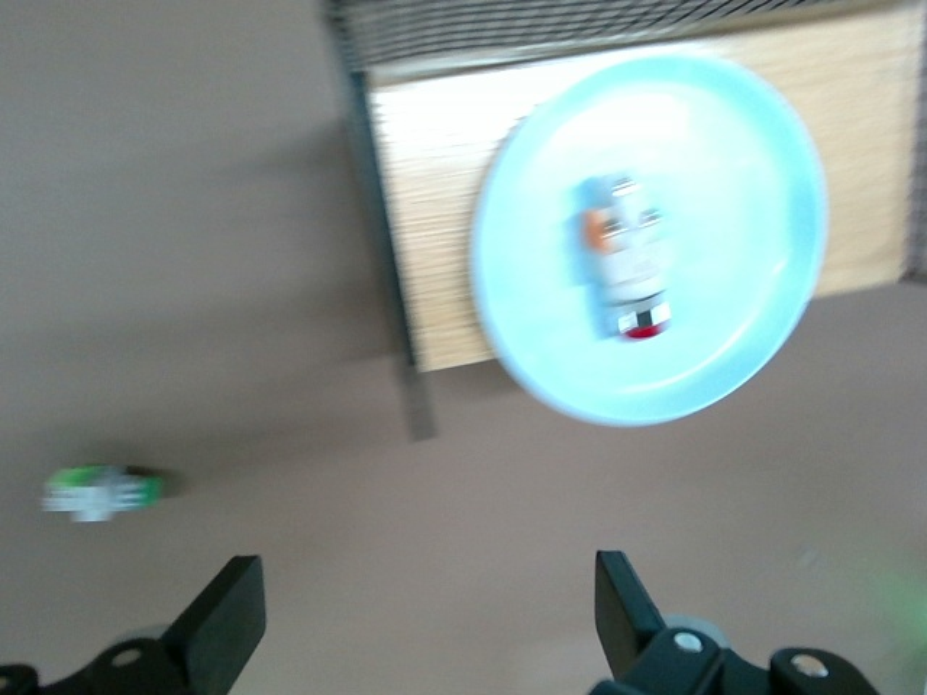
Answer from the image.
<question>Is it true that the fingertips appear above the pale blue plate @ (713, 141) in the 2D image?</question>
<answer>No.</answer>
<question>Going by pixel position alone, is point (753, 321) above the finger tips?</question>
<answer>Yes.</answer>
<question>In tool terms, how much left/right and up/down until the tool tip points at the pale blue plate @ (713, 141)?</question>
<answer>Right: 13.6 centimeters, up: 16.0 centimeters.</answer>
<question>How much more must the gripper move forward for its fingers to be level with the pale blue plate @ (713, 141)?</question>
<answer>About 13.8 centimeters.</answer>
